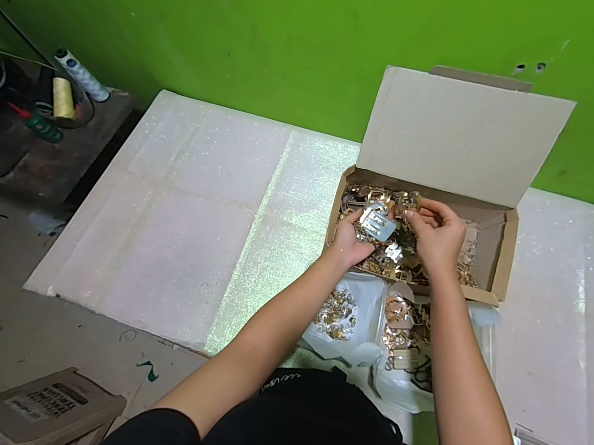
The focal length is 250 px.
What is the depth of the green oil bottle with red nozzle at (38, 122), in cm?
65.0
